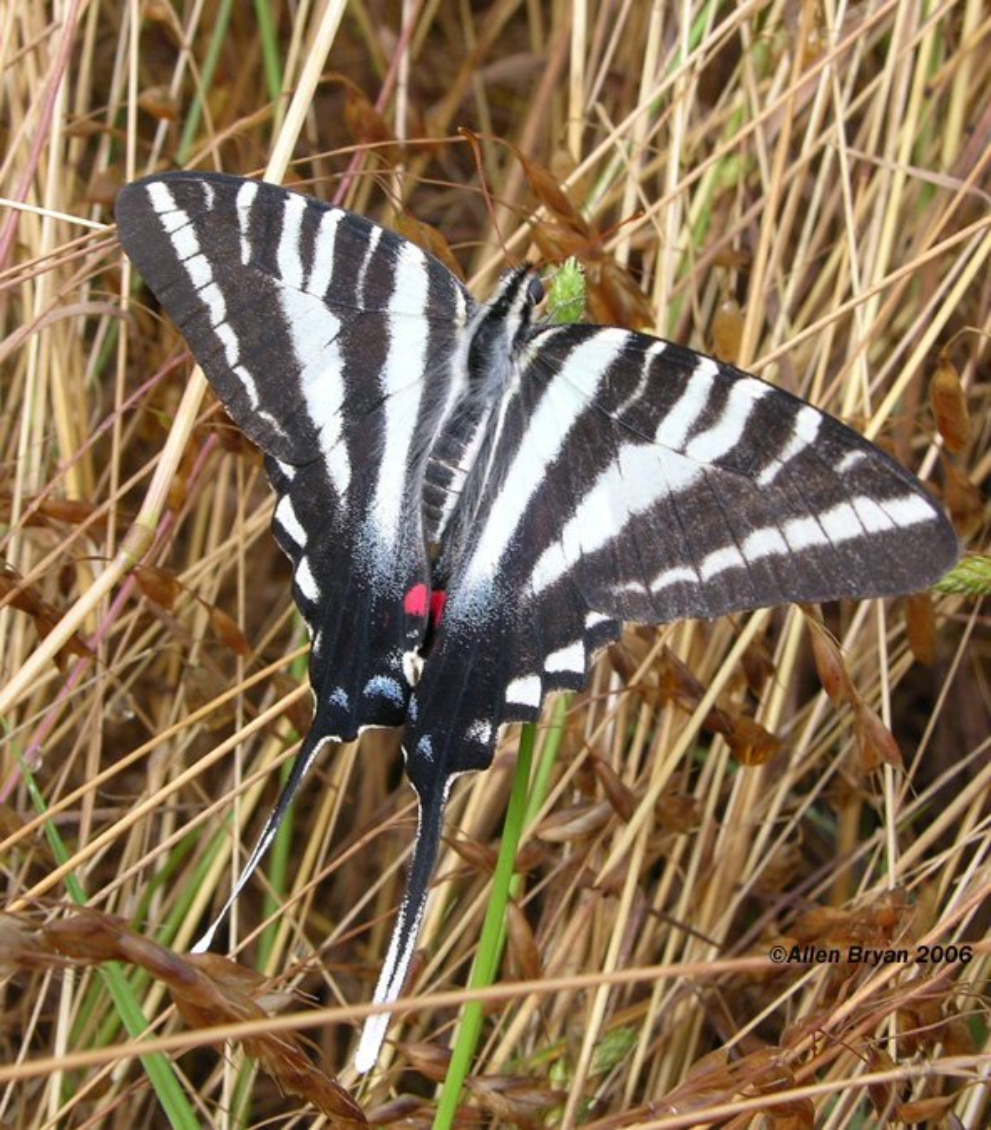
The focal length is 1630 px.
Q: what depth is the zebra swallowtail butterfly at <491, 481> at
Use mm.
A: 145
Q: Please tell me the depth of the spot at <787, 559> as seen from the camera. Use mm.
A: 127
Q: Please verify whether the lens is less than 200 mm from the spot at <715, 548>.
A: yes
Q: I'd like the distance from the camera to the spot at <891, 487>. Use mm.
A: 124
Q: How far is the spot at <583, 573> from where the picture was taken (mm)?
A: 135
